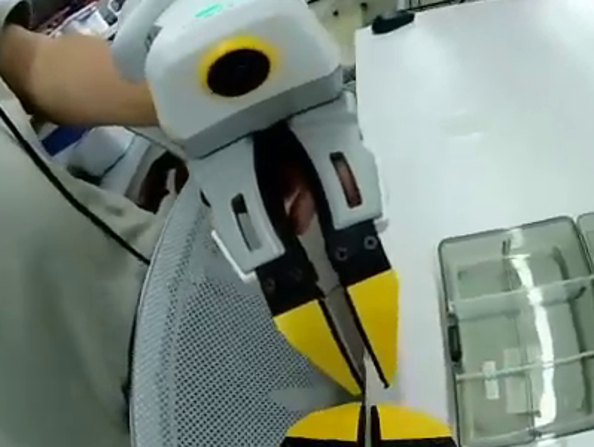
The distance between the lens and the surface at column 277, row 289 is 126 millimeters.
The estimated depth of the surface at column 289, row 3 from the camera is 84 millimeters.
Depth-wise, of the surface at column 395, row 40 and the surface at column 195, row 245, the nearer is the surface at column 195, row 245.
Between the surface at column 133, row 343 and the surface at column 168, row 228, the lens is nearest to the surface at column 133, row 343.
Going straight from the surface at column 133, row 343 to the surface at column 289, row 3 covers 228 millimeters.
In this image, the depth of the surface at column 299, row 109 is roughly 132 millimeters.
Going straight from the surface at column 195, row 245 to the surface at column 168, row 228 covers 28 millimeters.
